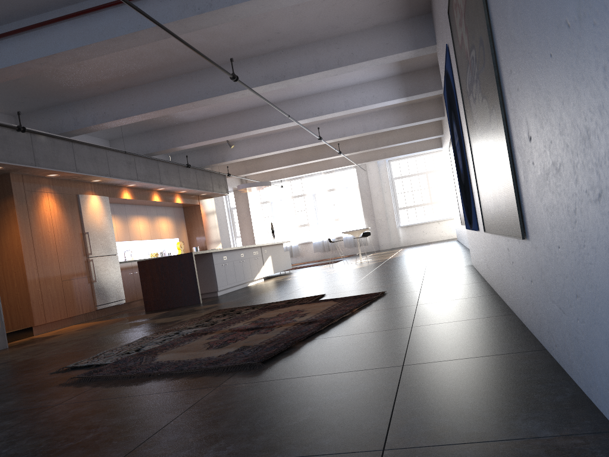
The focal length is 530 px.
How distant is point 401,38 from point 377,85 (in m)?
2.97

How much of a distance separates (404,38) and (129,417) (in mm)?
7187

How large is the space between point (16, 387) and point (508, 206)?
156 inches

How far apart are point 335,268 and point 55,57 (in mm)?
8923

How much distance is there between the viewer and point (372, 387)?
8.49ft

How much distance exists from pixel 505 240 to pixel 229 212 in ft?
69.6

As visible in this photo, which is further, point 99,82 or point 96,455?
point 99,82

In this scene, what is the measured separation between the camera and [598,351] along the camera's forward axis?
1.74 metres

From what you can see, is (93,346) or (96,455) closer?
(96,455)

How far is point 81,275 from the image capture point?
996 centimetres

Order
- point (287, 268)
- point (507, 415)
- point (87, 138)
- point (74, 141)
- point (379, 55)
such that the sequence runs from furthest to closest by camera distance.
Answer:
point (287, 268) → point (87, 138) → point (74, 141) → point (379, 55) → point (507, 415)

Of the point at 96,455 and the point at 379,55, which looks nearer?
the point at 96,455

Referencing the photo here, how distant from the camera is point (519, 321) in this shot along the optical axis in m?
3.53

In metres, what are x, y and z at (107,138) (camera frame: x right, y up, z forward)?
(-5.14, 2.37, 12.37)

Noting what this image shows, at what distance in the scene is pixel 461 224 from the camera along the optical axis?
14.2 metres

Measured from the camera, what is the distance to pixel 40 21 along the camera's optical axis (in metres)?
6.27

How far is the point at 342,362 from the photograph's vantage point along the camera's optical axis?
3216 mm

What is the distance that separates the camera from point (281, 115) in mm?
11660

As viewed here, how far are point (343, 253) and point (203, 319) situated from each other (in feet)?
54.3

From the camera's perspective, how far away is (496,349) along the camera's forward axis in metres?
2.91

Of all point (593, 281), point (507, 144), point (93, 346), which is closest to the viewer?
point (593, 281)

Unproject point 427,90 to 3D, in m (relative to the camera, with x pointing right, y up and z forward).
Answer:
(2.09, 3.13, 11.01)

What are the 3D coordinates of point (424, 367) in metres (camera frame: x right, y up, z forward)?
(0.52, -0.67, 2.79)
